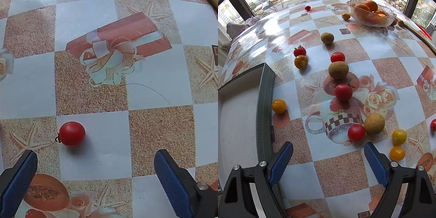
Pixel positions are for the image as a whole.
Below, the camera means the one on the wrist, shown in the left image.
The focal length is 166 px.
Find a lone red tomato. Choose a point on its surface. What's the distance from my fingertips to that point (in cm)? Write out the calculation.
Where the fingertips would meet: pixel (96, 153), depth: about 12.9 cm
Lone red tomato: pixel (72, 133), depth: about 13.2 cm
Ahead = object depth - fingertip depth = 13.2 - 12.9 = 0.3 cm
Right of the fingertips: about -2.0 cm
Down from the fingertips: about -1.6 cm
Total distance = sqrt(ahead^2 + right^2 + down^2) = sqrt(0.3^2 + (-2.0)^2 + (-1.6)^2) = 2.6 cm
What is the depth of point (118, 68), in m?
0.150
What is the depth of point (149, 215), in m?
0.132
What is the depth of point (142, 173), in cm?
14.0
